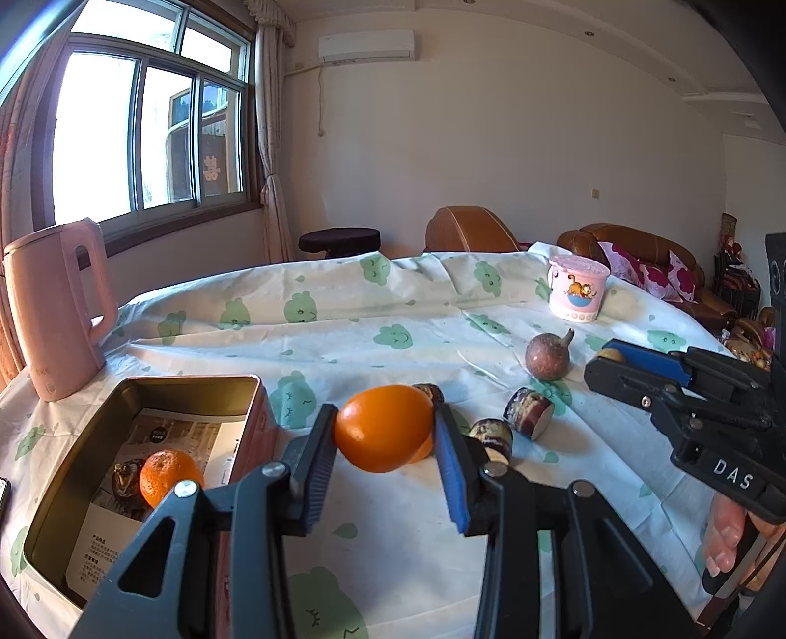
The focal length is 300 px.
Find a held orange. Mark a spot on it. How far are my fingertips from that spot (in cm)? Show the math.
Where the fingertips would meet: at (384, 415), depth: about 13.1 cm
Held orange: at (383, 424), depth: about 10.0 cm
Forward = object depth - fingertip depth = 10.0 - 13.1 = -3.1 cm
Right of the fingertips: about 0.0 cm
Down from the fingertips: about -0.5 cm
Straight-line distance = sqrt(forward^2 + right^2 + down^2) = sqrt((-3.1)^2 + 0.0^2 + (-0.5)^2) = 3.1 cm
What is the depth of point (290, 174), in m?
2.19
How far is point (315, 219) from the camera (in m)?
2.40
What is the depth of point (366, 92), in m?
1.86
